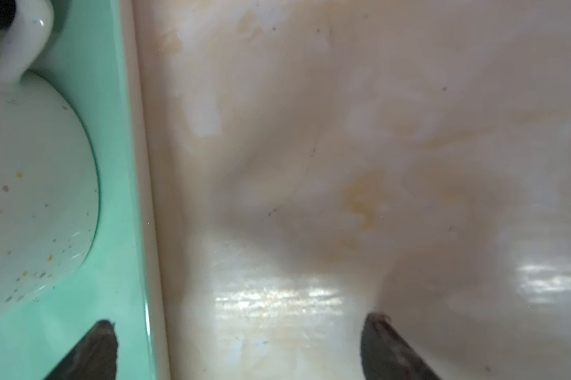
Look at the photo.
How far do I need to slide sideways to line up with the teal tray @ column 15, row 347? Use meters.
Probably 0.119 m left.
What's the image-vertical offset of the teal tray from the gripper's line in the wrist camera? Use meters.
Looks like 0.086 m down.
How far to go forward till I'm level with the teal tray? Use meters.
0.055 m forward.
